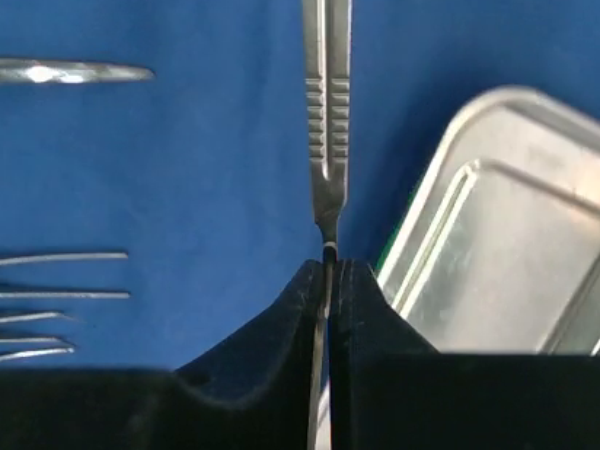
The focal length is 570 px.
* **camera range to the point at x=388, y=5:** 23.4 cm
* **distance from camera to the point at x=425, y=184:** 21.6 cm
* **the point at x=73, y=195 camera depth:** 25.3 cm
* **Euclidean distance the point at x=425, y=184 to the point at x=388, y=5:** 8.0 cm
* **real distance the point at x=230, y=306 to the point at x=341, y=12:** 18.2 cm
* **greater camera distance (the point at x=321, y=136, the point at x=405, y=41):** the point at x=405, y=41
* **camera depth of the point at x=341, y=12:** 11.5 cm
